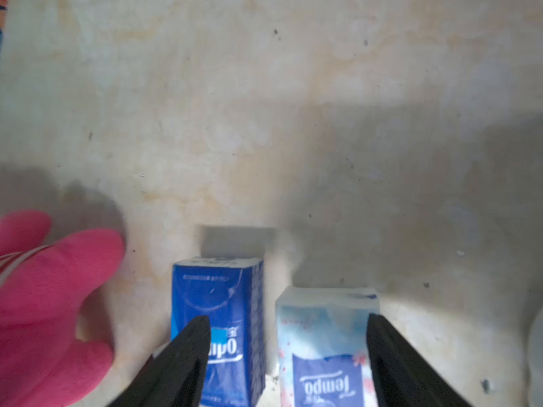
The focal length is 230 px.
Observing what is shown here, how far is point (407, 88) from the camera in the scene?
5.02 inches

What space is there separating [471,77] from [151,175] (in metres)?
0.215

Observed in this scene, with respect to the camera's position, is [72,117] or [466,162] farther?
[72,117]

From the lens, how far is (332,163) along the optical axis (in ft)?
0.456

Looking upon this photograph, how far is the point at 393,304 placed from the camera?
0.126m

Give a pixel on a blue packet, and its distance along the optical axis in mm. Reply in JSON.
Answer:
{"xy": [216, 299], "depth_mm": 127}

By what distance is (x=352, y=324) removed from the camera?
106mm

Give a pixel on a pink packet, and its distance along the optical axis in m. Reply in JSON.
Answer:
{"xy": [326, 327], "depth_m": 0.108}

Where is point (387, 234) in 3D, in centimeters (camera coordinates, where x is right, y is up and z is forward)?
(6.6, -1.6, 12.8)

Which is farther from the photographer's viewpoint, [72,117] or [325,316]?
[72,117]

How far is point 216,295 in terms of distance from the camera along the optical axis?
0.127 metres

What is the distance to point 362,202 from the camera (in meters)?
0.133

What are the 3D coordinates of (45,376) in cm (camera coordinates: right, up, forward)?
(-12.5, -9.0, 13.3)

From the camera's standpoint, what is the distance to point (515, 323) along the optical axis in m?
0.109

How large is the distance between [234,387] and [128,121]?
0.638ft

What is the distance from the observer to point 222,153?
6.40 inches

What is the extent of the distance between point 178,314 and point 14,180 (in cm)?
23.7

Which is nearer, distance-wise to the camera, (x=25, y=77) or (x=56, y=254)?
(x=56, y=254)

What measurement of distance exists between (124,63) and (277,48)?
136 millimetres
